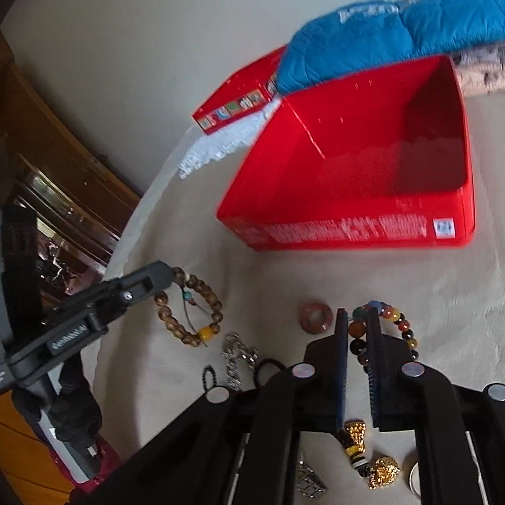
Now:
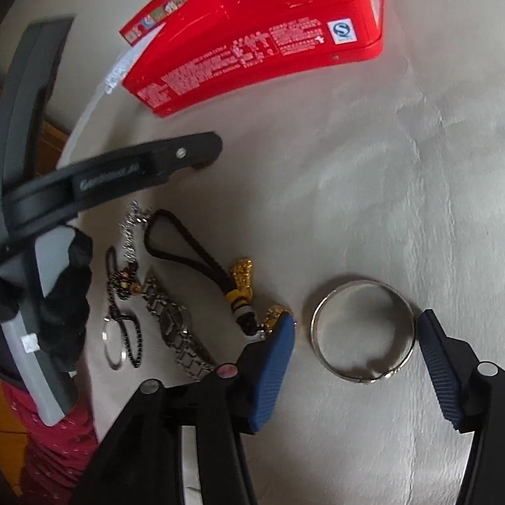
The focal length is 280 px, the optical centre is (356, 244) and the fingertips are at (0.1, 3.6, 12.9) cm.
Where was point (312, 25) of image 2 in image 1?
[419, 220]
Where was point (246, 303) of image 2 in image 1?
[362, 457]
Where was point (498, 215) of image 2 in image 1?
out of view
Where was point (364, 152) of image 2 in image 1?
[459, 353]
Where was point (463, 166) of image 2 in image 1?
out of view
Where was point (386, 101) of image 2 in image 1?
[477, 303]
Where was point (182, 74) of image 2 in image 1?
[284, 229]
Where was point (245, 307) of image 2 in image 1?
[362, 459]
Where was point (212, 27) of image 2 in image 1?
[315, 195]
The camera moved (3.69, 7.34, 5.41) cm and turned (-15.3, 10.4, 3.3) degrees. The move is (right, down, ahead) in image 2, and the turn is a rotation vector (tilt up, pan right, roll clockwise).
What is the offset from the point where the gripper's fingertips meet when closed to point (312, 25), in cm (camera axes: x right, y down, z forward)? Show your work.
In image 1: (419, 220)
Lens distortion: too large to triangulate
Depth by eye ≈ 14.2 cm
Right of the camera ≈ -2.9 cm
Down from the camera ≈ -14.5 cm
From the fingertips = (right, down, depth) − fingertips = (-2.9, -14.5, 14.2) − (0.1, 3.6, 12.9) = (-3.0, -18.1, 1.3) cm
Would the fingertips close on that exact spot? no
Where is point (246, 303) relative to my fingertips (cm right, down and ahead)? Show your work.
In image 1: (362, 457)
Lens distortion: too large to triangulate
Depth by eye ≈ 13.4 cm
Right of the camera ≈ -5.7 cm
Down from the camera ≈ 3.0 cm
From the fingertips = (right, down, depth) − fingertips = (-5.7, 3.0, 13.4) − (0.1, 3.6, 12.9) = (-5.8, -0.6, 0.5) cm
Would the fingertips close on that exact spot? no
